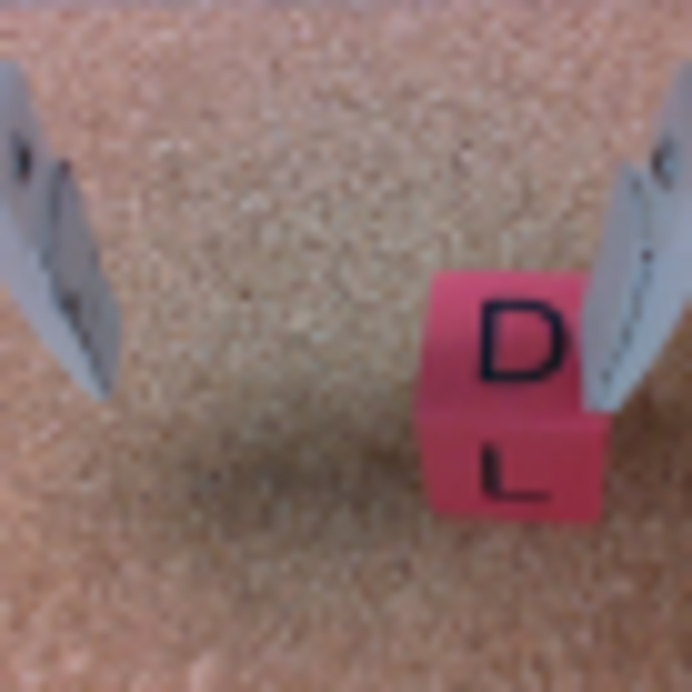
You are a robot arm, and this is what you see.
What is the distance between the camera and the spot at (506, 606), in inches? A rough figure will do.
Close to 8 inches.
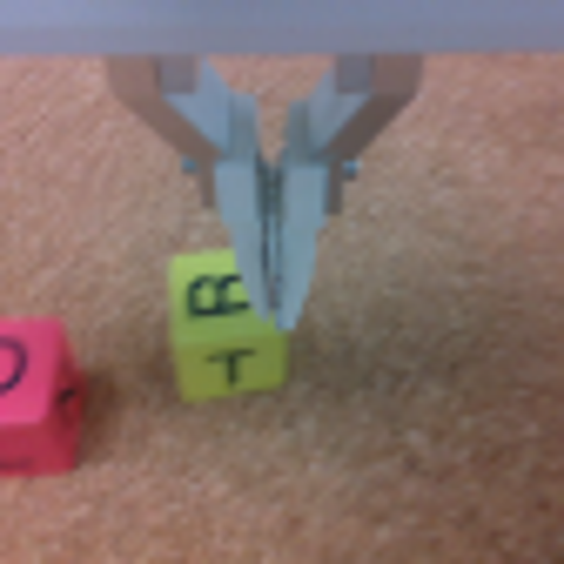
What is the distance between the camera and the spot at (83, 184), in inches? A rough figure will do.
Close to 12 inches.
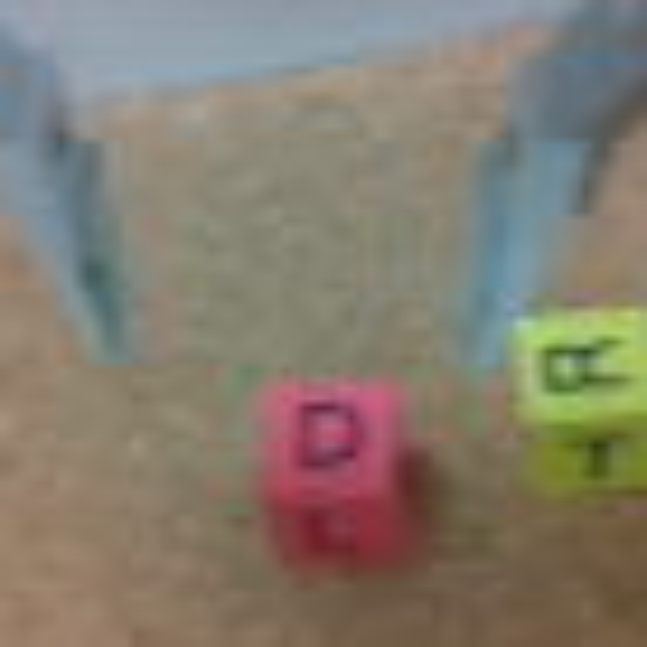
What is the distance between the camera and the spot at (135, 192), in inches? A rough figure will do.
Close to 15 inches.
